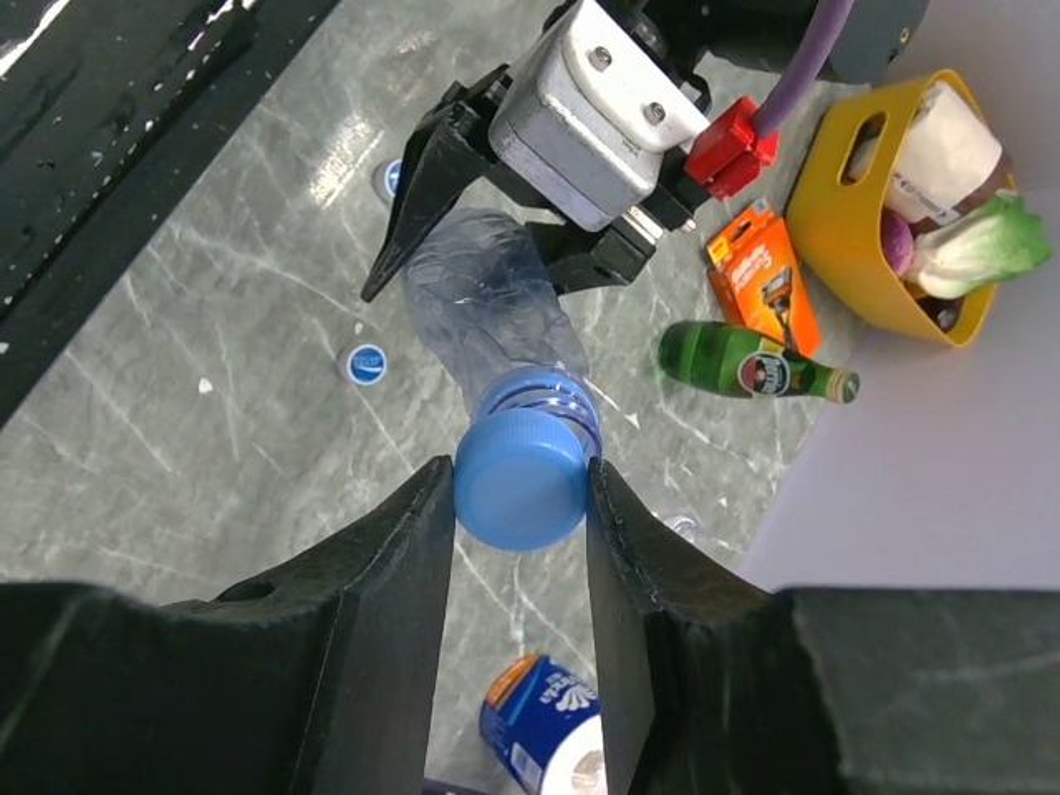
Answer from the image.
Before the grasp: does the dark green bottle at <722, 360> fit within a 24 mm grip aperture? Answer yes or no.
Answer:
no
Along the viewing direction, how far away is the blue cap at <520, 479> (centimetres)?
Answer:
14.1 cm
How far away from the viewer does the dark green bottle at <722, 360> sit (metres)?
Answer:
0.584 m
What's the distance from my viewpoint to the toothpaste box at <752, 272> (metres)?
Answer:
0.672 m
